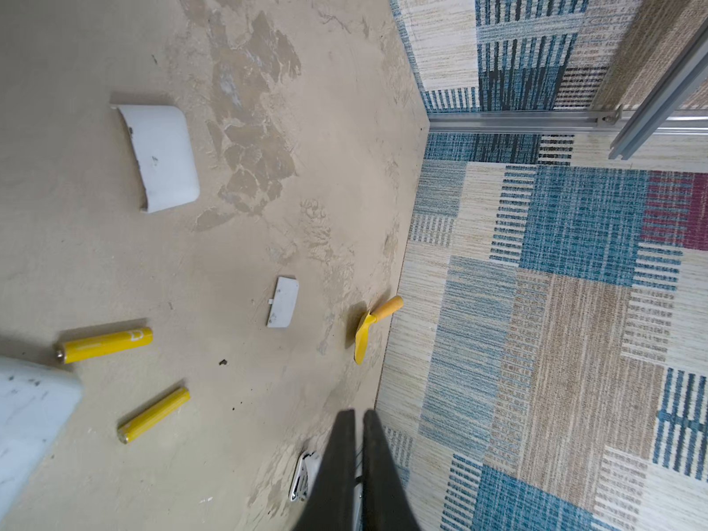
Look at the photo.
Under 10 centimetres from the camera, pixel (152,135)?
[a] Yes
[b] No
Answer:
[b] No
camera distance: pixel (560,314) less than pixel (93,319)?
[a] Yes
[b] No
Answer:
[b] No
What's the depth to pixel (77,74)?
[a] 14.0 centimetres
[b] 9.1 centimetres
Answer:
[a] 14.0 centimetres
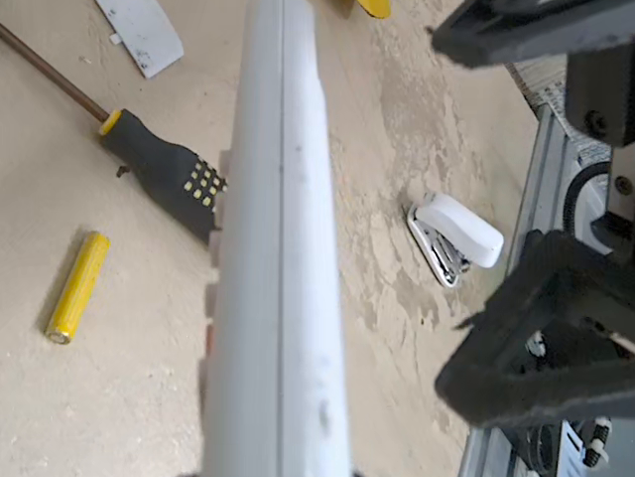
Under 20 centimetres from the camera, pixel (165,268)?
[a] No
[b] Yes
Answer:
[a] No
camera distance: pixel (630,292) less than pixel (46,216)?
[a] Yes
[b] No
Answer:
[a] Yes
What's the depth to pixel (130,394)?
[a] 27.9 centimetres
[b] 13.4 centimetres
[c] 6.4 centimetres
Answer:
[a] 27.9 centimetres
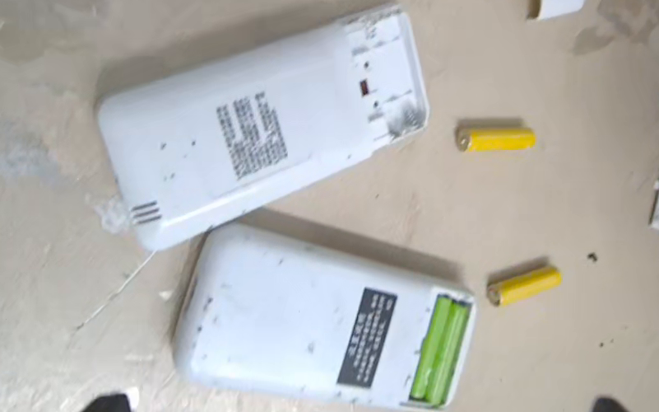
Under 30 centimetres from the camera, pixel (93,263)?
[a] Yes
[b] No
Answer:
[a] Yes
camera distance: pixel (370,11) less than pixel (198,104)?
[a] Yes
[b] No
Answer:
[b] No
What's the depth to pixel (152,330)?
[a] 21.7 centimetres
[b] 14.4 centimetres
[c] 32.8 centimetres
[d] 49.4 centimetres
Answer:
[a] 21.7 centimetres
